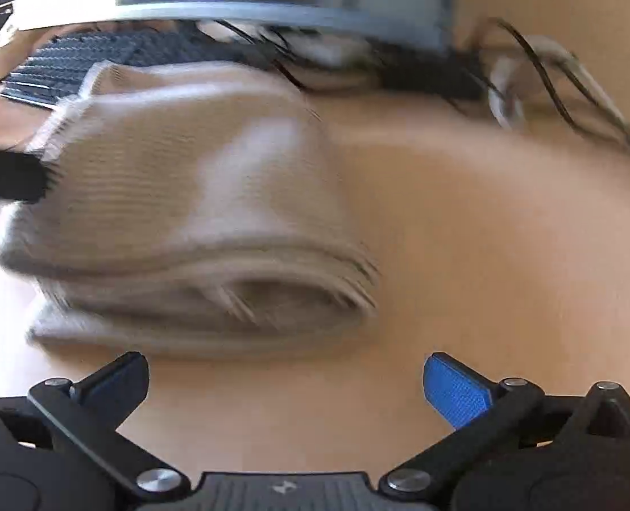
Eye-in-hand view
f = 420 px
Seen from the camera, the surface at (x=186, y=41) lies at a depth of 37.7 cm.
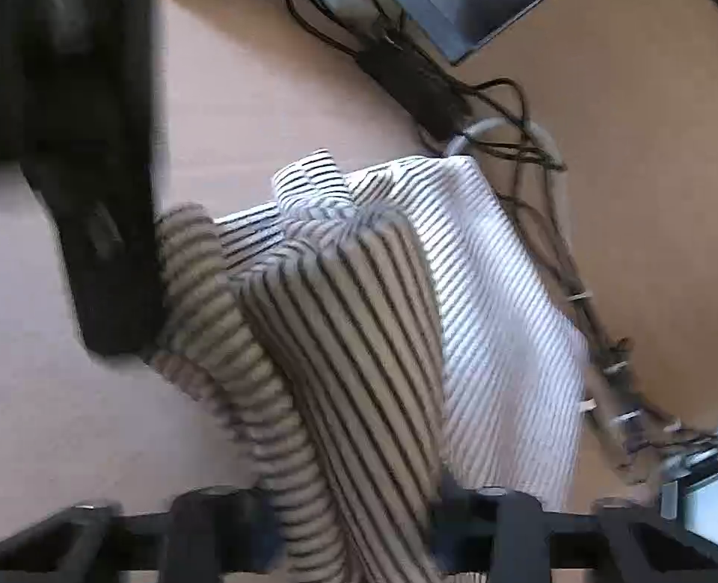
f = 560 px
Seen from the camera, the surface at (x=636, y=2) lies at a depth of 41.8 cm.
